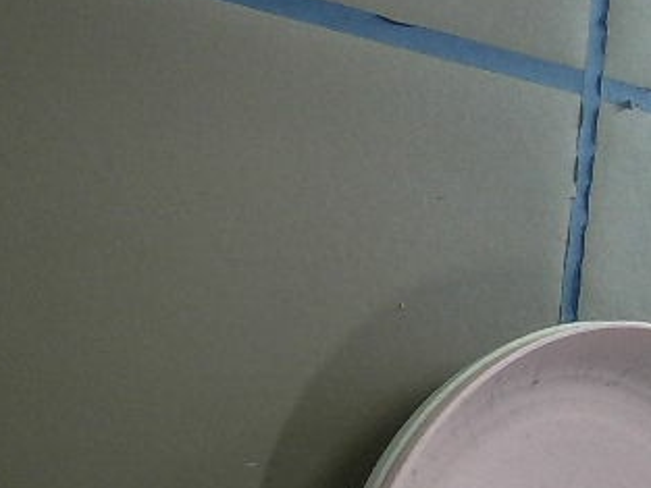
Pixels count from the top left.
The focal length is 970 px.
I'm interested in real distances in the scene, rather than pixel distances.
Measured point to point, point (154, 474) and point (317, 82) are 0.148 m apart.
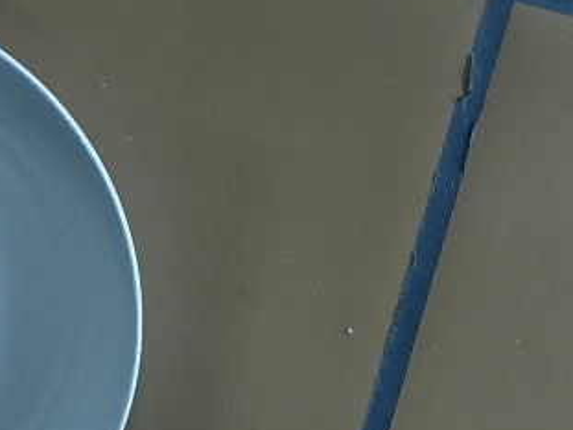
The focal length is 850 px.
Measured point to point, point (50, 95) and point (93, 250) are 0.058 m apart.
